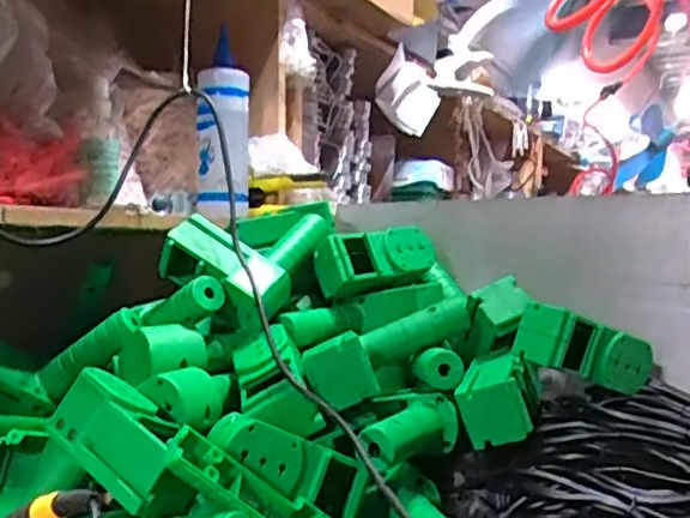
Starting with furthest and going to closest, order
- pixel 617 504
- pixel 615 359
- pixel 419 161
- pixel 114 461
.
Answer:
pixel 419 161, pixel 615 359, pixel 617 504, pixel 114 461

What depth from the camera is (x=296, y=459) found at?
50.2 cm

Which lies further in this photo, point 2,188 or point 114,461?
point 2,188

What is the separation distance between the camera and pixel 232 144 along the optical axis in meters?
0.866

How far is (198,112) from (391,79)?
1.269 feet

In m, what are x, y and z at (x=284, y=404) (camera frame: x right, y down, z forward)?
(-0.046, 0.111, 0.547)

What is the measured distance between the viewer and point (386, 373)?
715 mm

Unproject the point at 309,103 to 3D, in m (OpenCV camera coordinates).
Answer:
(-0.052, -0.230, 1.061)

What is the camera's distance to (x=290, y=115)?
3.010ft

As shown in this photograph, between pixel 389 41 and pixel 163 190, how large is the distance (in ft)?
1.474

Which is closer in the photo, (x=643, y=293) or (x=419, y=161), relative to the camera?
(x=643, y=293)

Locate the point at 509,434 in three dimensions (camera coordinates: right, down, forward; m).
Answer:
(0.131, 0.140, 0.571)

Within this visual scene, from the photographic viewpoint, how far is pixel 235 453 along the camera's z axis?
48.2cm

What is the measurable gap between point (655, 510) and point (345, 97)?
0.770 metres

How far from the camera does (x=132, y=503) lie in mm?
447

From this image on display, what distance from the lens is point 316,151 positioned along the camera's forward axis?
3.547ft

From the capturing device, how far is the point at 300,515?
491mm

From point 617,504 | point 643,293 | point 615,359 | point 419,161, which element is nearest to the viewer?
point 617,504

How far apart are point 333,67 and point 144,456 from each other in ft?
2.475

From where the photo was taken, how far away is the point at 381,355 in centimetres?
64.0

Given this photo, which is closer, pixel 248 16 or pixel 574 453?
pixel 574 453

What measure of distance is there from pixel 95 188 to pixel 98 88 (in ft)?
0.341

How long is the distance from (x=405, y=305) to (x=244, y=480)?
298 mm
